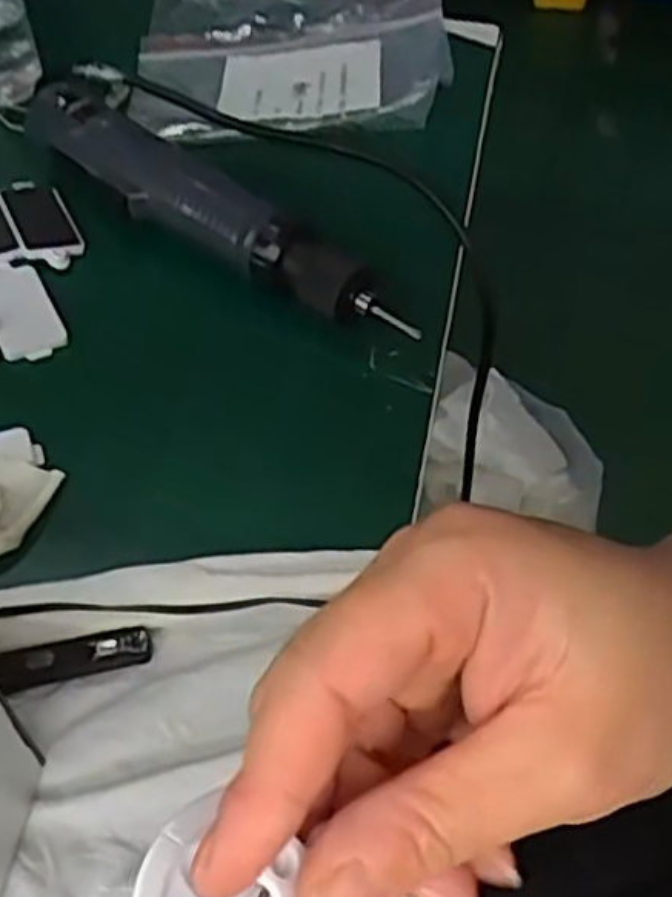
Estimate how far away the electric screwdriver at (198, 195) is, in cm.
47.9
